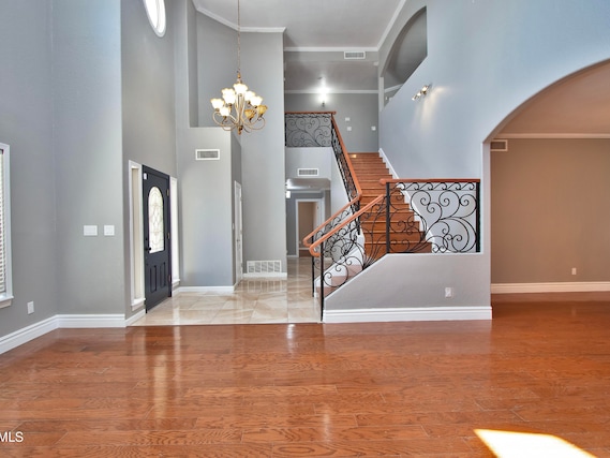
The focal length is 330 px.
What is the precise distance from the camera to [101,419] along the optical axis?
7.38ft

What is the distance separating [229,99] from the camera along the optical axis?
4778mm

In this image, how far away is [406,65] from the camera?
32.5 ft

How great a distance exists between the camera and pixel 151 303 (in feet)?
17.0

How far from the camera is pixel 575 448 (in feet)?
6.70

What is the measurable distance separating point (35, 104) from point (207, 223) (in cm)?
328

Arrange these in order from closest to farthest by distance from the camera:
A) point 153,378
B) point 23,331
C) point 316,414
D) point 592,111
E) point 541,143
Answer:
point 316,414
point 153,378
point 23,331
point 592,111
point 541,143

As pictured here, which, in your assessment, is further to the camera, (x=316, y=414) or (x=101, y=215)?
(x=101, y=215)

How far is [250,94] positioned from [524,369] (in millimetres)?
4711

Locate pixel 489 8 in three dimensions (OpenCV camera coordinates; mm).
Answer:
(2402, -2886, 4414)

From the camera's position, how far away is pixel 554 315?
15.8ft

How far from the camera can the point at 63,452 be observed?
1930 mm

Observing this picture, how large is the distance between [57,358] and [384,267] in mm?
3889

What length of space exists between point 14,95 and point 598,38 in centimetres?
578

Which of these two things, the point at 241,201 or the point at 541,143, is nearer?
the point at 541,143

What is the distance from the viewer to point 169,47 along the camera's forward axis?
620cm

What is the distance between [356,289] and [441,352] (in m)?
1.31

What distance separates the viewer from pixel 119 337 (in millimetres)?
3928

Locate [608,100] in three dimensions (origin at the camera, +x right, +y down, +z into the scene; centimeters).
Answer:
(365, -155, 413)

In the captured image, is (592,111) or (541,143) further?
(541,143)

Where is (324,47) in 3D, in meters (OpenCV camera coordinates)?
(0.53, -5.07, 9.27)

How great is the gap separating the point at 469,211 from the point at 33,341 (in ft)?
19.2

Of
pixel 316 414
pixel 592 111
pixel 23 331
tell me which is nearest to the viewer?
pixel 316 414
